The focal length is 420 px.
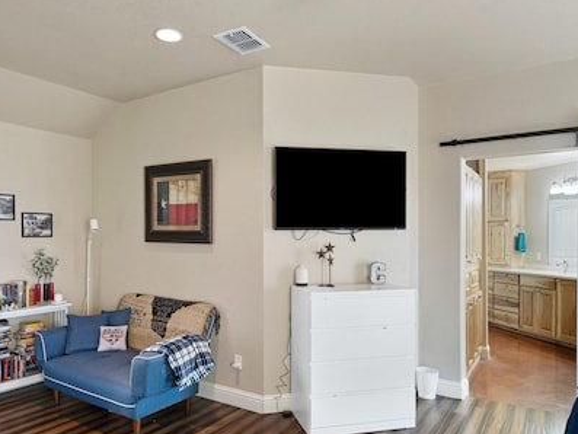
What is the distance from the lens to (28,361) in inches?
145

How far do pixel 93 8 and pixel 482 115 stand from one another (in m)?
3.06

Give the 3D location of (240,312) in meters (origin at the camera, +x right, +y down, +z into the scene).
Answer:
(-0.40, 0.79, 3.44)

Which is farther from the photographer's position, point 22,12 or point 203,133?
point 203,133

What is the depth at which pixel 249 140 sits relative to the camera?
11.3 feet

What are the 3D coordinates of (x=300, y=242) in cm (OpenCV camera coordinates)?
(9, 21, 346)

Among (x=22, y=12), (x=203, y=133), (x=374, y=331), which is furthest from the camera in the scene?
(x=203, y=133)

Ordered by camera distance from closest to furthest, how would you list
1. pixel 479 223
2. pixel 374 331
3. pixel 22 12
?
pixel 22 12, pixel 374 331, pixel 479 223

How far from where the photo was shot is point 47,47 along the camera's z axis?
2.97 m

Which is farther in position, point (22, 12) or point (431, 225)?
point (431, 225)

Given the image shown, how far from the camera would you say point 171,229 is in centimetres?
384

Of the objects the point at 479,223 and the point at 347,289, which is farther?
the point at 479,223

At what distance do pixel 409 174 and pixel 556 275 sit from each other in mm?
2930

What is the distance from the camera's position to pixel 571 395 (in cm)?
379

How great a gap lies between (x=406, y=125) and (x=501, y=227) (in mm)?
3560

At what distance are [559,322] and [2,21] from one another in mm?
6286

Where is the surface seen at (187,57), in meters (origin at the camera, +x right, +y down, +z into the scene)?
(-0.78, -1.20, 3.19)

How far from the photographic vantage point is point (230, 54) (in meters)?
3.16

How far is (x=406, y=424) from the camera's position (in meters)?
3.09

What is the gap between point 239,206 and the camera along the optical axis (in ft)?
11.4

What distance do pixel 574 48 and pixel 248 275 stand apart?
2898 millimetres

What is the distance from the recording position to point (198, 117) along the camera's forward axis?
371 centimetres

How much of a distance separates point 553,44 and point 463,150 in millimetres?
968
